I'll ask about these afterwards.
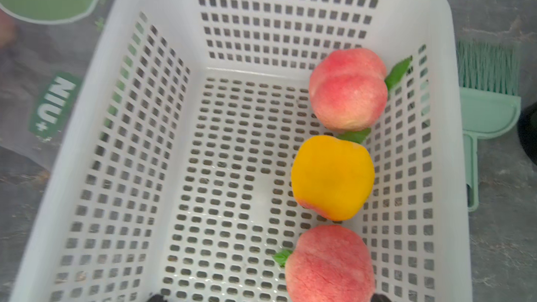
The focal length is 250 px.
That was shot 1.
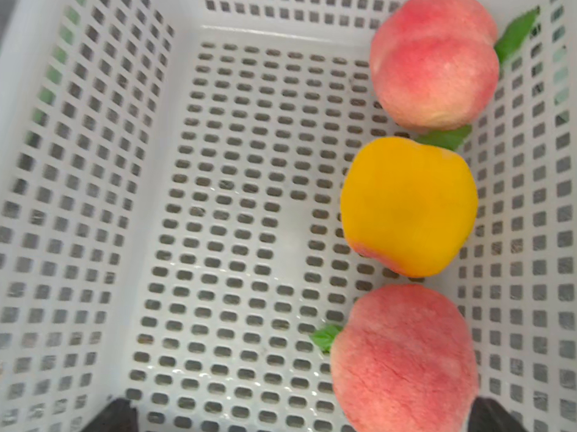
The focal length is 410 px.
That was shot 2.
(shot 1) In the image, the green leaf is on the right.
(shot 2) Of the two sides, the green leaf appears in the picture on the right.
